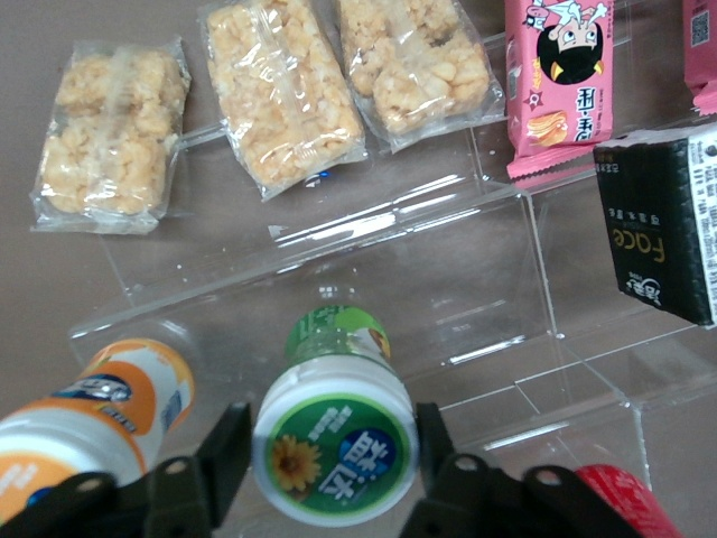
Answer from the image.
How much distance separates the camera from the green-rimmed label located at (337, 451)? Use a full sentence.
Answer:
From the lens, the green-rimmed label located at (337, 451) is about 0.135 metres away.
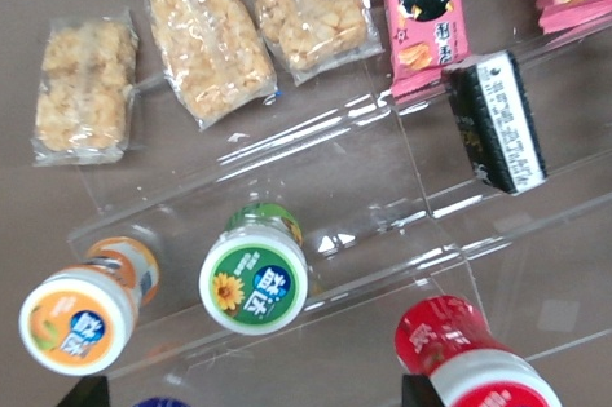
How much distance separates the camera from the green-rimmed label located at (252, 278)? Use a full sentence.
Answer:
From the lens, the green-rimmed label located at (252, 278) is about 0.250 metres away.
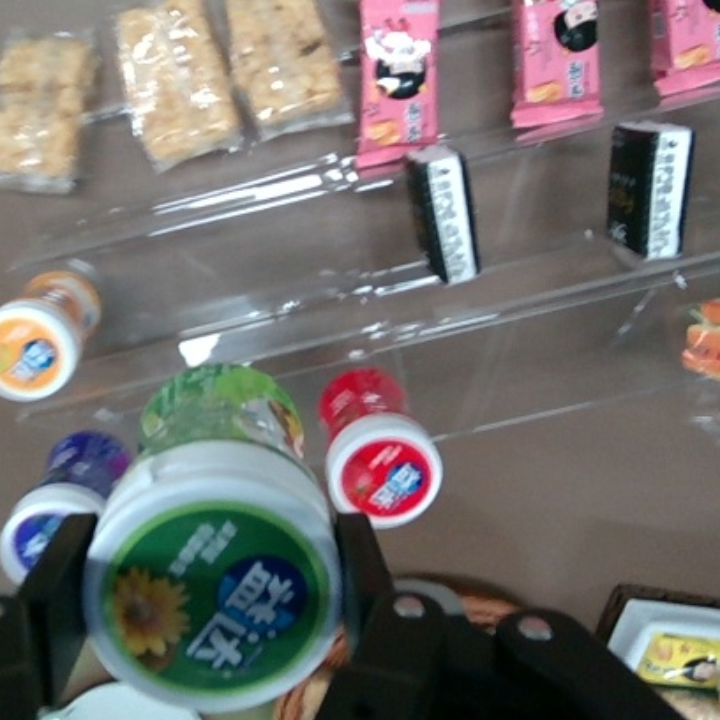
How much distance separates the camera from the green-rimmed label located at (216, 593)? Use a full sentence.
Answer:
From the lens, the green-rimmed label located at (216, 593) is about 0.136 metres away.
